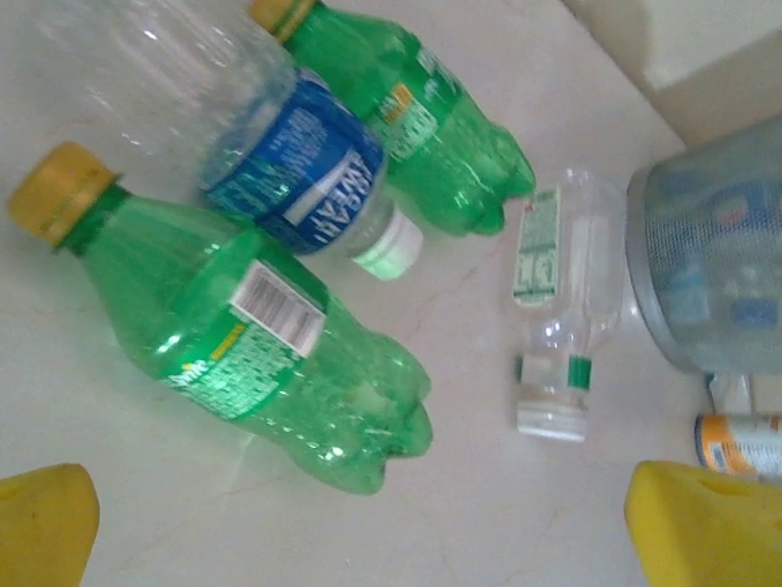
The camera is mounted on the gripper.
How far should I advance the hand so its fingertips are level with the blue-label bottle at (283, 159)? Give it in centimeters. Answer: around 11.7 cm
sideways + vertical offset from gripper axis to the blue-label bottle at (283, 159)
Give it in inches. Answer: left: 1.0 in, up: 1.3 in
